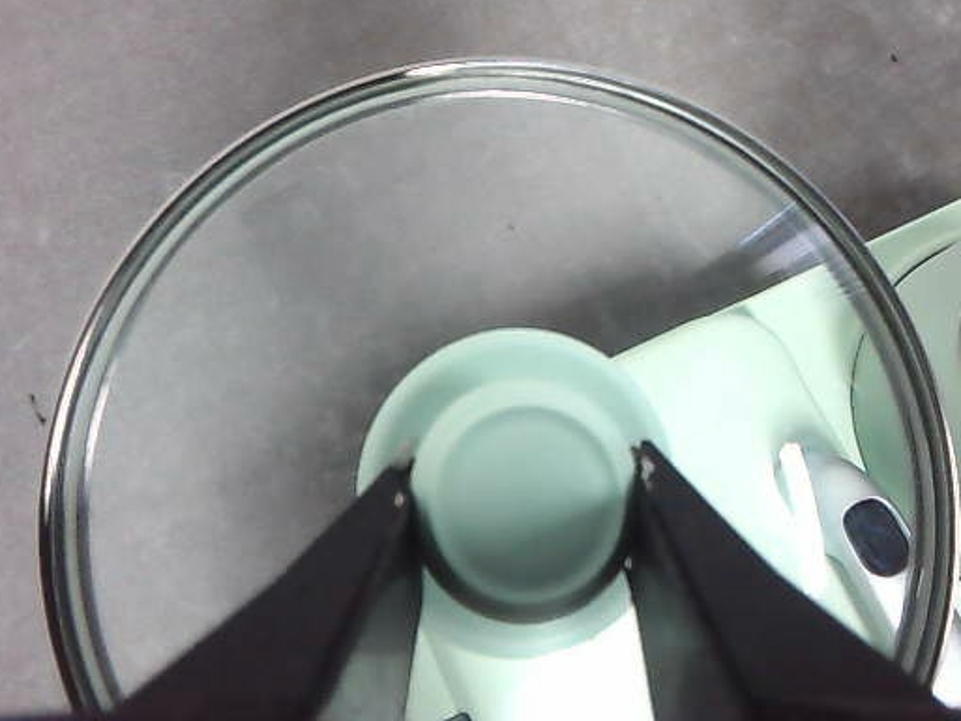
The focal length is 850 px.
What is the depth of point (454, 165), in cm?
41.6
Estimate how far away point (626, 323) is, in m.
0.405
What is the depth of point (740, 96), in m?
0.441
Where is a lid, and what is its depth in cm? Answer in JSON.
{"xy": [471, 266], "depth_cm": 41.3}
